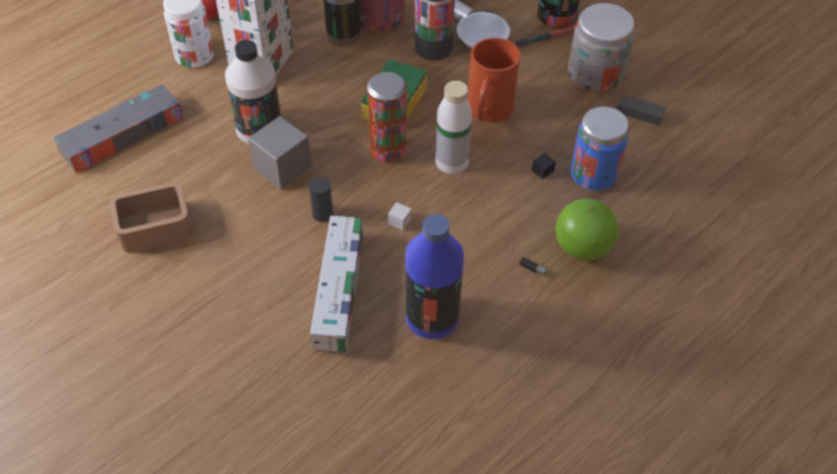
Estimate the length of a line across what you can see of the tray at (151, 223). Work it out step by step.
Physical span ≈ 8.0 cm
Endpoints: (143, 189), (157, 246)
Span in the image = √((157 - 143)² + (246 - 189)²) = 59 px
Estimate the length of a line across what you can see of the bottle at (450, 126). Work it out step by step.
Physical span ≈ 4.4 cm
Endpoints: (437, 126), (470, 128)
Span in the image = √((470 - 437)² + (128 - 126)²) = 33 px
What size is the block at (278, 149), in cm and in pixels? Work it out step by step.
Physical span ≈ 8.2 cm
Endpoints: (263, 128), (298, 176)
Span in the image = √((298 - 263)² + (176 - 128)²) = 59 px
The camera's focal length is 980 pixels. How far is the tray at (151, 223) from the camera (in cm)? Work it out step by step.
Depth = focal length · physical span / span in the image = 980 · 8.0 / 59 = 132.9 cm
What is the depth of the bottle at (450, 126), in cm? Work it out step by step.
Depth = focal length · physical span / span in the image = 980 · 4.4 / 33 = 130.7 cm
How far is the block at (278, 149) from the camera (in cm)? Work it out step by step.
Depth = focal length · physical span / span in the image = 980 · 8.2 / 59 = 136.2 cm
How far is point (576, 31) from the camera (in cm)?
144.4
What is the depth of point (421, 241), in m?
1.109
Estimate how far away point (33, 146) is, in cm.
141.1
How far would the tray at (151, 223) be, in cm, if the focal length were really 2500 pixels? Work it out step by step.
Depth = focal length · physical span / span in the image = 2500 · 8.0 / 59 = 339.0 cm
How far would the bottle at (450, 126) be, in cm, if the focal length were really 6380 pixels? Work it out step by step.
Depth = focal length · physical span / span in the image = 6380 · 4.4 / 33 = 850.7 cm
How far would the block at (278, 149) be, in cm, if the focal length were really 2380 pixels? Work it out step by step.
Depth = focal length · physical span / span in the image = 2380 · 8.2 / 59 = 330.8 cm
